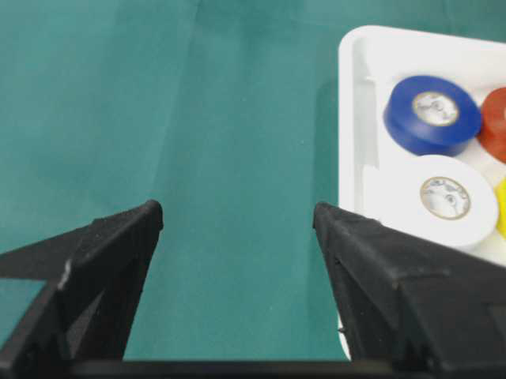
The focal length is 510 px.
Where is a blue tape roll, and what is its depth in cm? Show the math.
Position in the image: (431, 116)
Edge pixels: (389, 101), (476, 134)
Span in the image = √((476 − 389)² + (134 − 101)²) = 93 px
True span ≈ 7.1 cm
Distance = focal length × true span ÷ span in the image = 510 × 7.1 ÷ 93 = 38.9 cm
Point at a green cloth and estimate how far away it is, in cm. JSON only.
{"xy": [195, 106], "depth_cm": 41.9}
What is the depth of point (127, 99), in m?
0.42
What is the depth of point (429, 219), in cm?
35.3
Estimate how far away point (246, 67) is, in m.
0.45
